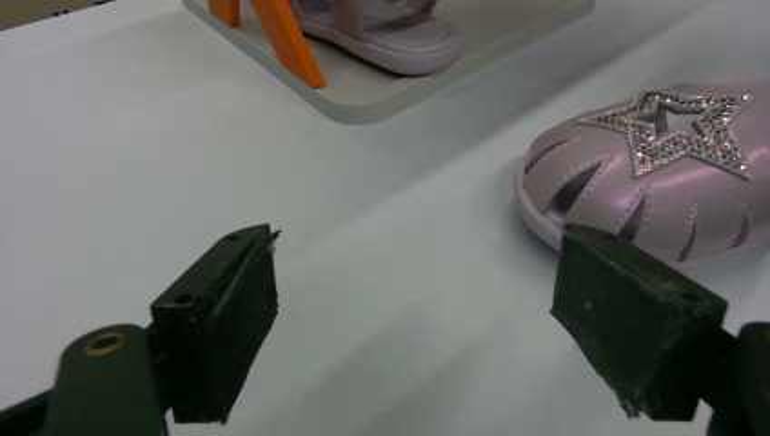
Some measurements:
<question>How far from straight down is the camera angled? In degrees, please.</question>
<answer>41</answer>
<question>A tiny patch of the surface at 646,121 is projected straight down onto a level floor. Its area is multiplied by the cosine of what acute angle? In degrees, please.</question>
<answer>20</answer>
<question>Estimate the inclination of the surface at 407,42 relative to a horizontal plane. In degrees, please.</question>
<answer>3</answer>
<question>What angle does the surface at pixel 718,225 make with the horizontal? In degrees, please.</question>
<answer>60</answer>
